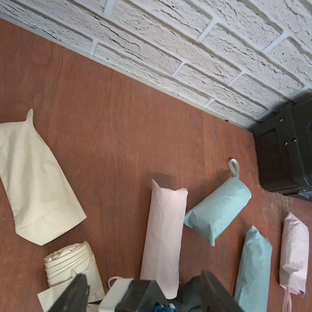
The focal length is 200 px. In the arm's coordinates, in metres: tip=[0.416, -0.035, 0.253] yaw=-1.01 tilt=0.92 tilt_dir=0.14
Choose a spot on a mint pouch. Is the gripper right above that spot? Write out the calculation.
Mint pouch: at (220, 207)
Where the gripper would land: (76, 256)
Error right in the picture ≈ 0.259 m
Error up in the picture ≈ 0.072 m
Picture right, in the arm's axes = (cos(yaw), sin(yaw)) = (cos(-1.01), sin(-1.01)) = (0.532, -0.847)
Picture up, in the arm's axes = (-sin(yaw), cos(yaw)) = (0.847, 0.532)
Move = error right × picture right + error up × picture up = 0.259 × (0.532, -0.847) + 0.072 × (0.847, 0.532) = (0.199, -0.181) m
Goal = tip + move = (0.416, -0.035) + (0.199, -0.181) = (0.615, -0.216) m
Length of the move = √(0.199² + (-0.181)²) = 0.269 m
Lined up (within 0.02 m)? 0.269 ≥ 0.02, so no
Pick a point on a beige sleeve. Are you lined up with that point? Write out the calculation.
Beige sleeve: at (32, 181)
Where the gripper would land: (76, 256)
Error right in the picture ≈ -0.064 m
Error up in the picture ≈ 0.088 m
Picture right, in the arm's axes = (cos(yaw), sin(yaw)) = (cos(-1.01), sin(-1.01)) = (0.532, -0.847)
Picture up, in the arm's axes = (-sin(yaw), cos(yaw)) = (0.847, 0.532)
Move = error right × picture right + error up × picture up = -0.064 × (0.532, -0.847) + 0.088 × (0.847, 0.532) = (0.040, 0.101) m
Goal = tip + move = (0.416, -0.035) + (0.040, 0.101) = (0.456, 0.066) m
Length of the move = √(0.040² + 0.101²) = 0.109 m
Lined up (within 0.02 m)? 0.109 ≥ 0.02, so no
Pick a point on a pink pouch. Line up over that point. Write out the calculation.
Pink pouch: at (162, 235)
Where the gripper would land: (76, 256)
Error right in the picture ≈ 0.134 m
Error up in the picture ≈ 0.025 m
Picture right, in the arm's axes = (cos(yaw), sin(yaw)) = (cos(-1.01), sin(-1.01)) = (0.532, -0.847)
Picture up, in the arm's axes = (-sin(yaw), cos(yaw)) = (0.847, 0.532)
Move = error right × picture right + error up × picture up = 0.134 × (0.532, -0.847) + 0.025 × (0.847, 0.532) = (0.092, -0.100) m
Goal = tip + move = (0.416, -0.035) + (0.092, -0.100) = (0.508, -0.135) m
Length of the move = √(0.092² + (-0.100)²) = 0.136 m
Lined up before moving (within 0.02 m)? 0.136 ≥ 0.02, so no
